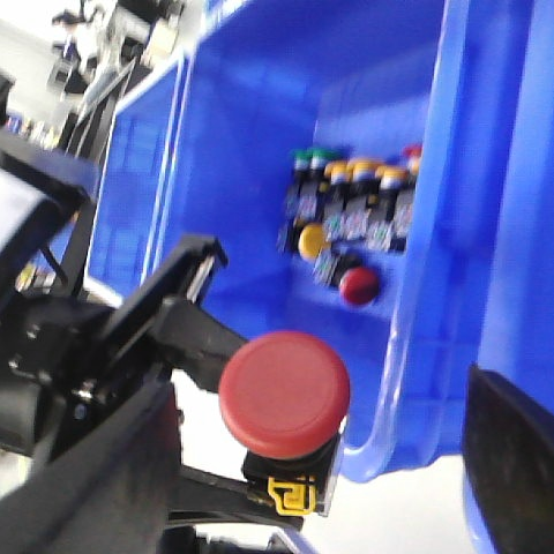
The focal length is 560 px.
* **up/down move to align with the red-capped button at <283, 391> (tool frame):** down 2.5 cm
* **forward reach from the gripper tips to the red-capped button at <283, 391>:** 4.9 cm
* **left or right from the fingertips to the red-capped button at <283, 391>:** left
